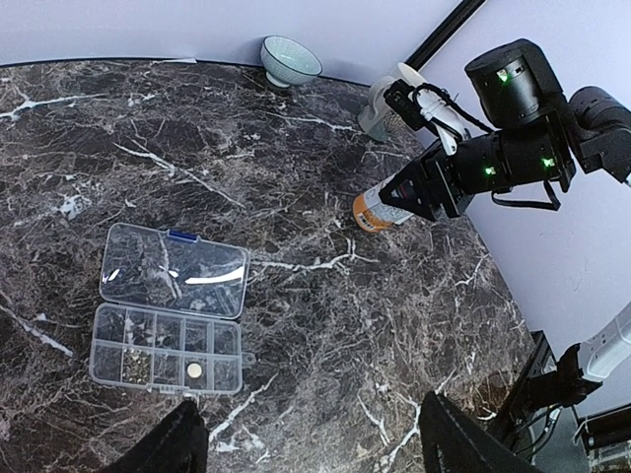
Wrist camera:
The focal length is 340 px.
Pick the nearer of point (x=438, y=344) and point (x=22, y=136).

point (x=22, y=136)

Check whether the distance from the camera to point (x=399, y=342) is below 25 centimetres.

no

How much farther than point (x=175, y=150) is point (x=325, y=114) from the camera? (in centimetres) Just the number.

20.6

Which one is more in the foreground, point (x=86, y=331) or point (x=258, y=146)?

point (x=86, y=331)

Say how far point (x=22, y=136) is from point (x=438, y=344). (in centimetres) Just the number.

58.5

